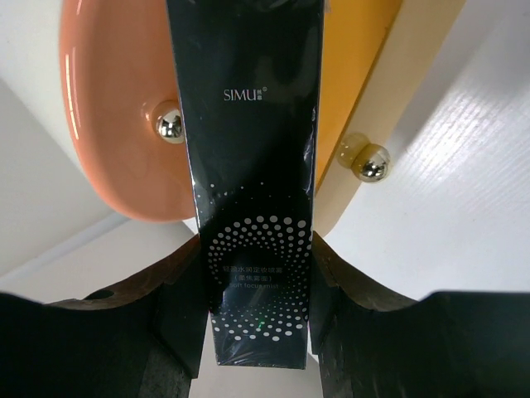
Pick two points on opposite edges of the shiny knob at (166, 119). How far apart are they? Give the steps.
True size ~ 2.0 cm
Edges: (163, 103), (171, 142)
Size in pixels = sqrt((171 - 163)**2 + (142 - 103)**2) = 40 px
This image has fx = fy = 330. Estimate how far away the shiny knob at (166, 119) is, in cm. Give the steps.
Depth = focal length * true size / size in pixels = 330 * 2.0 / 40 = 16.5 cm
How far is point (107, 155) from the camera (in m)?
0.161
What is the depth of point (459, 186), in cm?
29.7
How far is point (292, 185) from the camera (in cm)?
10.4
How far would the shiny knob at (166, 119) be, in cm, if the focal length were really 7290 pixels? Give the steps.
Depth = focal length * true size / size in pixels = 7290 * 2.0 / 40 = 364.5 cm
